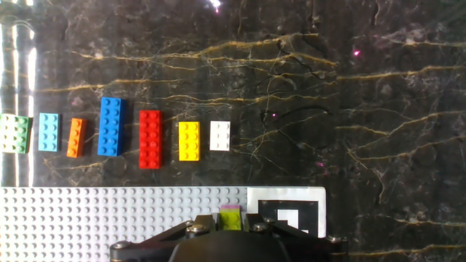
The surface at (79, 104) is 0 cm above the table.
